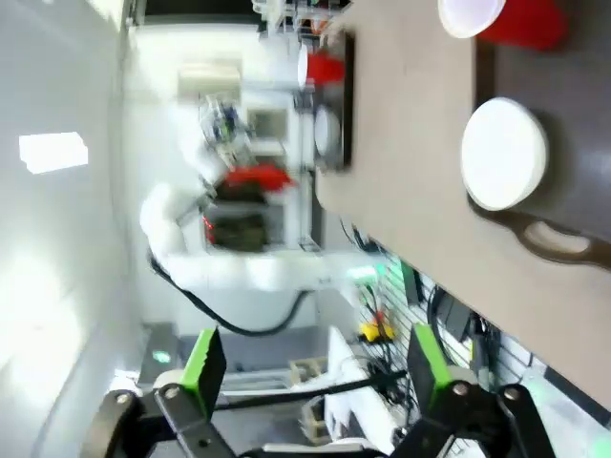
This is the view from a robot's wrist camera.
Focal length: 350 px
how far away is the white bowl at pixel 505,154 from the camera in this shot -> 12.0 in.
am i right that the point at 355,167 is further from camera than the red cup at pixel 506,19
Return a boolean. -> true
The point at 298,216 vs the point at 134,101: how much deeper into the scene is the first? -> Close to 47.6 in.
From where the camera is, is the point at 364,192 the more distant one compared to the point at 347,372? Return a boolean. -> false
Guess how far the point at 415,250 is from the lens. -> That's 23.8 in.
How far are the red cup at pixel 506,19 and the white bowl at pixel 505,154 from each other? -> ~5.4 in
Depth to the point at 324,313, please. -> 187.3 in, roughly.
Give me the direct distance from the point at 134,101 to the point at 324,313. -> About 146.1 in, straight-line.
